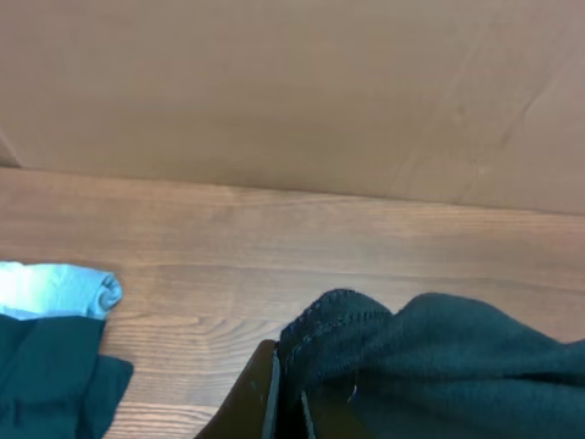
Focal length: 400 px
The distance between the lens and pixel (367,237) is 710 millimeters.
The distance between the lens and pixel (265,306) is 618 millimeters.
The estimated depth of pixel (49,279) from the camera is 563 millimeters.
